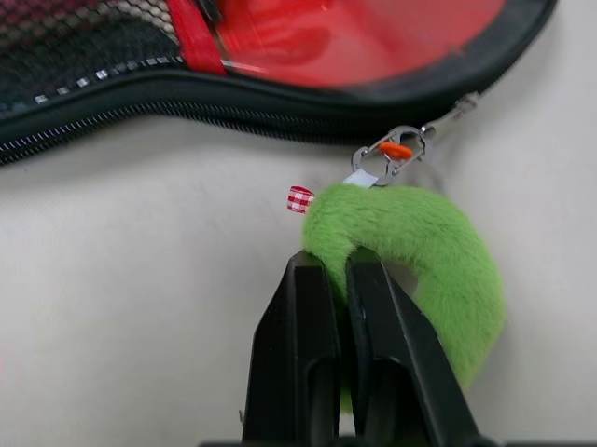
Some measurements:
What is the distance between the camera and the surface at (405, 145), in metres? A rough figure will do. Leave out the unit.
0.12
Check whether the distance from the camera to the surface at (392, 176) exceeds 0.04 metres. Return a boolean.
true
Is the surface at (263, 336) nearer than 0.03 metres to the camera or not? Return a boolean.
false
